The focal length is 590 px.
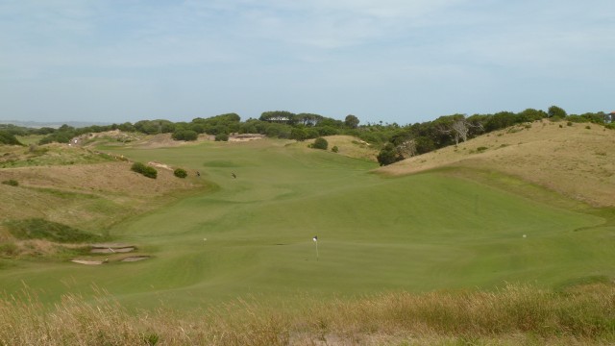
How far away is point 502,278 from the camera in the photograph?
46.8 feet

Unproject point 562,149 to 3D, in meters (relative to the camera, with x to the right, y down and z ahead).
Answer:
(21.24, -1.96, 49.38)

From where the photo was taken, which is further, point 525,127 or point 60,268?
point 525,127

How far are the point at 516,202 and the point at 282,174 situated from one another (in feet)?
108

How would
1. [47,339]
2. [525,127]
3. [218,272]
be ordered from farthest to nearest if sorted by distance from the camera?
1. [525,127]
2. [218,272]
3. [47,339]

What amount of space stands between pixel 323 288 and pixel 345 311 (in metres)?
5.76

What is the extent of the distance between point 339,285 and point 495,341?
315 inches

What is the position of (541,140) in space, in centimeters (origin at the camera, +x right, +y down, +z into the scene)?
(2139, -294, 5422)

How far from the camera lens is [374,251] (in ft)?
64.9

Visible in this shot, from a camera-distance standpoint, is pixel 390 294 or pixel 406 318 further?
pixel 390 294

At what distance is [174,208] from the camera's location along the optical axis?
40.1 m

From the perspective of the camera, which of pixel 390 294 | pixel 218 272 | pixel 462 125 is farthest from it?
pixel 462 125

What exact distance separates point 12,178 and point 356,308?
35.7 meters

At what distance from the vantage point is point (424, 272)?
55.9 feet

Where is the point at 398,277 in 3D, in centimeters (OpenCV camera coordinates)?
(245, 282, 1603)

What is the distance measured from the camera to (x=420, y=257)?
19.2 meters

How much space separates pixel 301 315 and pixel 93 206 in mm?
30979

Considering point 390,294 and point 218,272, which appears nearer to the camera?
point 390,294

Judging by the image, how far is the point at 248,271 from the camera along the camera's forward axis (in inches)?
658

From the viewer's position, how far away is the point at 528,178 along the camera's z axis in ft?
140

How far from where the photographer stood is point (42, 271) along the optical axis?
1861cm

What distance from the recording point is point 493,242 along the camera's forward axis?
2280 centimetres

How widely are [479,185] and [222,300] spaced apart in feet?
109
